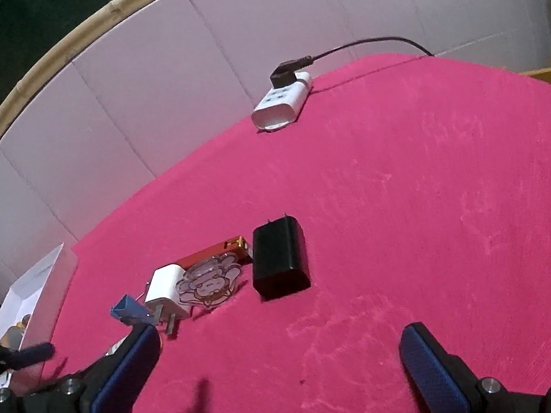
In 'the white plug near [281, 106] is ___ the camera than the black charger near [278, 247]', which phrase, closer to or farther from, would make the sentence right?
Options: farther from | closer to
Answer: farther from
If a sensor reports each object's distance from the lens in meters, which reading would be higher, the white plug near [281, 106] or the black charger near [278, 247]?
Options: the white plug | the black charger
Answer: the white plug
